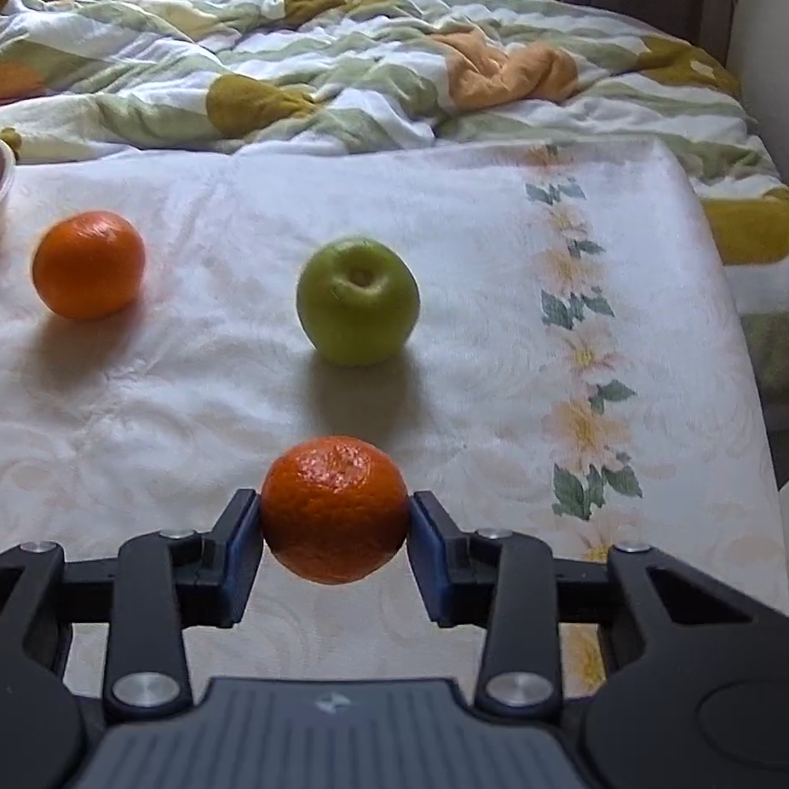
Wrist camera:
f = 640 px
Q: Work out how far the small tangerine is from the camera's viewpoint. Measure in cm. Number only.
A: 12.4
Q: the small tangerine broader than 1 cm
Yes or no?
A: yes
